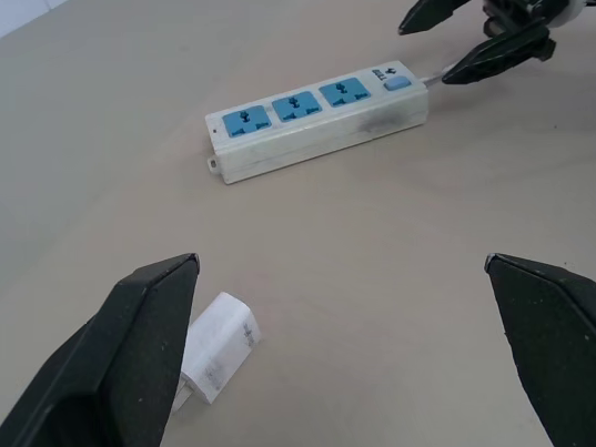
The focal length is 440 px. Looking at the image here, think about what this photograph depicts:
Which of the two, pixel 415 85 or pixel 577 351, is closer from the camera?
pixel 577 351

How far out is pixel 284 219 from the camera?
306 millimetres

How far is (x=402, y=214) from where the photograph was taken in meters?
0.29

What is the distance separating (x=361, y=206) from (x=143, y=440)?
250mm

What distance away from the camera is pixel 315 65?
0.44m

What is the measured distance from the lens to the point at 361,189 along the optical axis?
0.32m

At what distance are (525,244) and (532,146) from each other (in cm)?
9.5

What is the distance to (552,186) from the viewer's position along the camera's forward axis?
29.3 centimetres

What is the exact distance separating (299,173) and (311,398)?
0.573 feet

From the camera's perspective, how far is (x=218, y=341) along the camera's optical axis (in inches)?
8.75

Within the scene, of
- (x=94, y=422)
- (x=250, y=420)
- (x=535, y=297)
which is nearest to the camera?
(x=94, y=422)

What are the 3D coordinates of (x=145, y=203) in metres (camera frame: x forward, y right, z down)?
(0.336, -0.116, -0.015)

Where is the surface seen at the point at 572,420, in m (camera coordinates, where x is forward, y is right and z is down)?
(0.071, 0.046, 0.033)

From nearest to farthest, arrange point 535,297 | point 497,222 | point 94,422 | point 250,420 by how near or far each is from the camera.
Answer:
point 94,422
point 535,297
point 250,420
point 497,222

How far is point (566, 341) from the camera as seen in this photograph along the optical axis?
0.237ft

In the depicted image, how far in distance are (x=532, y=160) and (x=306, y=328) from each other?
0.20m

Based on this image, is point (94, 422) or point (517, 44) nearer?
point (94, 422)

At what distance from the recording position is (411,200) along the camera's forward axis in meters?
0.30

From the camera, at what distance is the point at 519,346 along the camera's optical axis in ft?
0.29

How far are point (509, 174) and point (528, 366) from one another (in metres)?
0.25

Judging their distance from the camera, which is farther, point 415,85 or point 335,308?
point 415,85

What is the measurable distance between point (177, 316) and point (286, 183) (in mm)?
250

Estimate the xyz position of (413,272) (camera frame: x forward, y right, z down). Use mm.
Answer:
(262, 69, 30)
